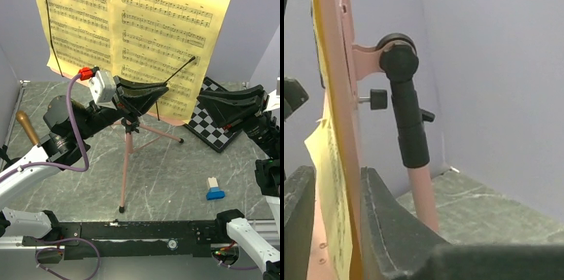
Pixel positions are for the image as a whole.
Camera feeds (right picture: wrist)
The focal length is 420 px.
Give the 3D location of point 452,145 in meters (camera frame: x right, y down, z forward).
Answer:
(0.070, 0.013, 1.156)

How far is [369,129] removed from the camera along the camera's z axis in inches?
40.61

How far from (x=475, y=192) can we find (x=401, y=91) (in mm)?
770

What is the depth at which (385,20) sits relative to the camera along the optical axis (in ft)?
3.21

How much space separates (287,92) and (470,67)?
0.81 meters

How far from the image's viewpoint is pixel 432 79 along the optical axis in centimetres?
111.1

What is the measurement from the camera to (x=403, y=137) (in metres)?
0.35

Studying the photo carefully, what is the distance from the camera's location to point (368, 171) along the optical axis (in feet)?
0.45

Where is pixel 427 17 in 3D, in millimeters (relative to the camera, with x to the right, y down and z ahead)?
(4, -300, 1039)

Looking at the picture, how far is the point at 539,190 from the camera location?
95.0 cm

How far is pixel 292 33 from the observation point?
33.20 inches

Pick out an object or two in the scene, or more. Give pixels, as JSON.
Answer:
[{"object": "perforated desk", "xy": [348, 85]}]

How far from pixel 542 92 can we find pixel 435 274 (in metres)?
0.85

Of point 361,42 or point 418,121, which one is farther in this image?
point 361,42

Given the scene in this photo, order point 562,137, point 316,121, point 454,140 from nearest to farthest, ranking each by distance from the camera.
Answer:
1. point 562,137
2. point 316,121
3. point 454,140

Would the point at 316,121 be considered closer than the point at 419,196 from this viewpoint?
No

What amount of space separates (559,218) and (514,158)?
0.504ft

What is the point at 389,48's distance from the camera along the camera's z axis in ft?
1.00
